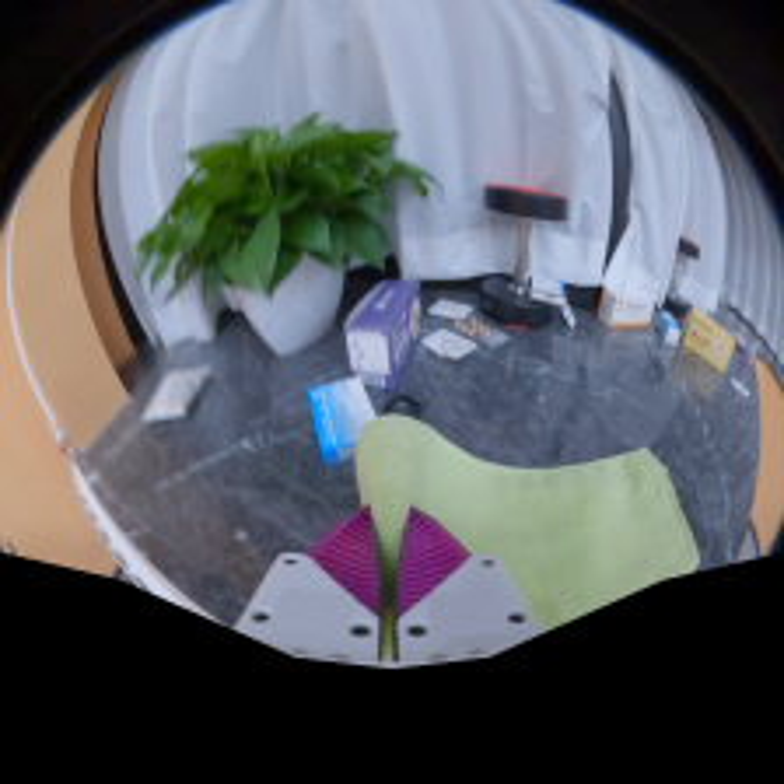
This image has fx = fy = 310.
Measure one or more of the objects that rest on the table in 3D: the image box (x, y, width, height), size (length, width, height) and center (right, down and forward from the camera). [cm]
1. blue and white box: [308, 378, 66, 88], [11.1, 7.2, 2.6], [-5.9, 3.4, 37.3] cm

